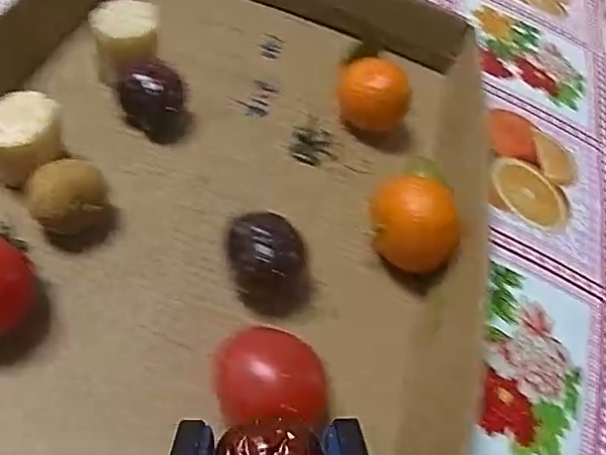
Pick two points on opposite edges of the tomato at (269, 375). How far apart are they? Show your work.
Real size: about 3.2 cm
Endpoints: (213, 374), (325, 376)
Apparent size = sqrt((325 - 213)^2 + (376 - 374)^2) = 112 px
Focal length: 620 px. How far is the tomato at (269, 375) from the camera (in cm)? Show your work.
Distance from the camera = focal length * real size / apparent size = 620 * 3.2 / 112 = 17.7 cm
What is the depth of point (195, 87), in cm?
27.5
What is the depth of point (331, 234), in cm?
24.1
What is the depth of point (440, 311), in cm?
21.8
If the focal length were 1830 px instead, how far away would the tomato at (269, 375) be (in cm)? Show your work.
Distance from the camera = focal length * real size / apparent size = 1830 * 3.2 / 112 = 52.3 cm
